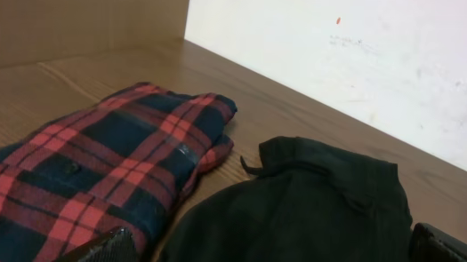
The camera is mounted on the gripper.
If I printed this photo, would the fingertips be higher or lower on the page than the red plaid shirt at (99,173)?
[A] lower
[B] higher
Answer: A
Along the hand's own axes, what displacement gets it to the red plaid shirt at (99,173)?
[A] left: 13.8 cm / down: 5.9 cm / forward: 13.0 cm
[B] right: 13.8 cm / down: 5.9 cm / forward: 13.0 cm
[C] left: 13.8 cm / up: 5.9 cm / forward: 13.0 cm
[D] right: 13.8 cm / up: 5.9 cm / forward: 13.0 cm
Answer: A
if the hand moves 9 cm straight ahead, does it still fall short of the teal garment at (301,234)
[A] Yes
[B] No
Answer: A
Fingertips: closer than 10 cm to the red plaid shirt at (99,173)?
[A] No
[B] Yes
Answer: A
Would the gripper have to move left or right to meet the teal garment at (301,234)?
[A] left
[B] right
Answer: B
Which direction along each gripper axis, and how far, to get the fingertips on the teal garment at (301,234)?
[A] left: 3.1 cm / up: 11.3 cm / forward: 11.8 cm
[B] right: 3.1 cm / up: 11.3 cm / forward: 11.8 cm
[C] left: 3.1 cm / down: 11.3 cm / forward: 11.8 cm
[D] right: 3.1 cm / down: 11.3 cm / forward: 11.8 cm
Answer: D
